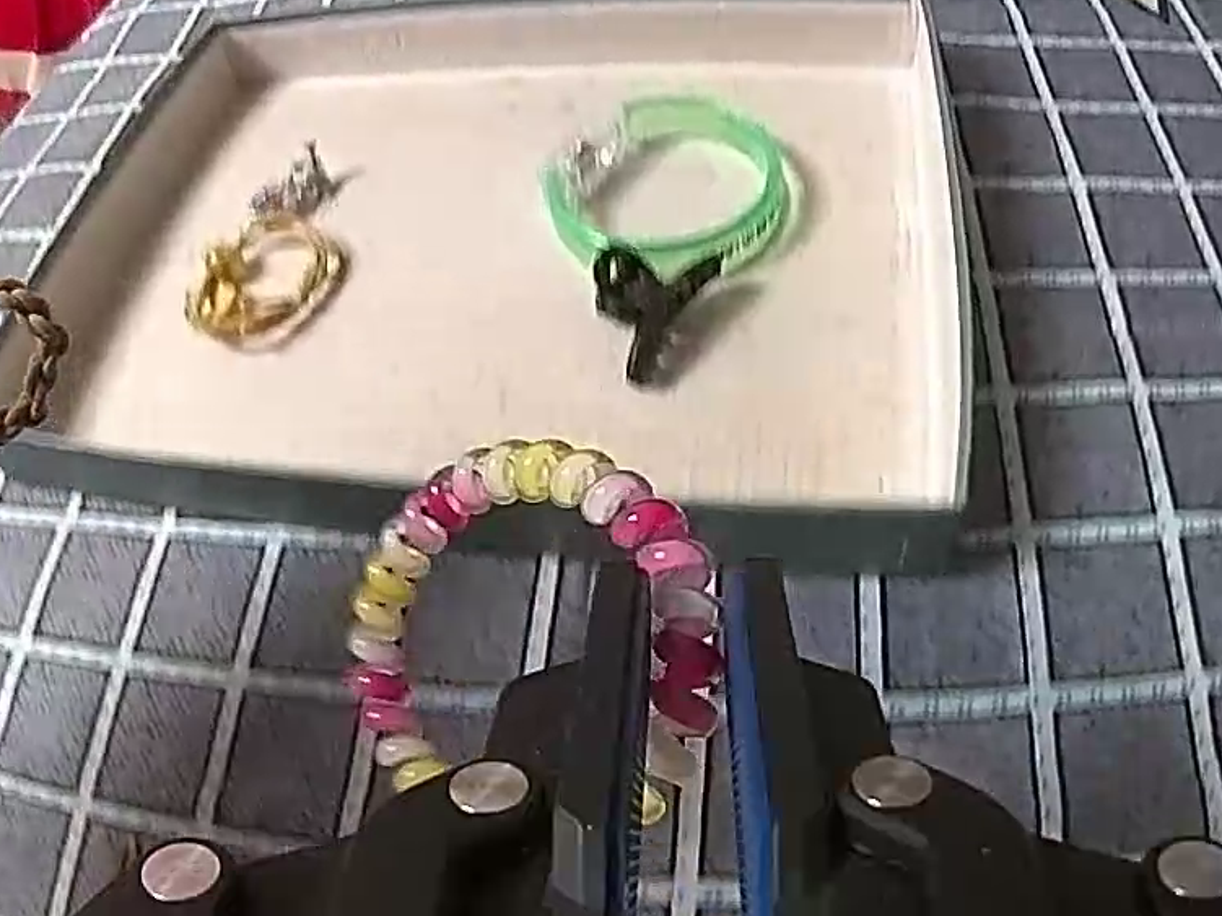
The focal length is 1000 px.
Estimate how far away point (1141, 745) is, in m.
0.20
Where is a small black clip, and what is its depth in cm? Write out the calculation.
Location: (637, 298)
Edge pixels: (647, 385), (657, 273)
Apparent size = √((657 - 647)² + (385 - 273)²) = 112 px
Real size ≈ 3.1 cm
Distance = focal length · real size / apparent size = 1000 · 3.1 / 112 = 27.7 cm
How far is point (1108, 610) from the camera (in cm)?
22.0
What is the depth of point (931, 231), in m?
0.30
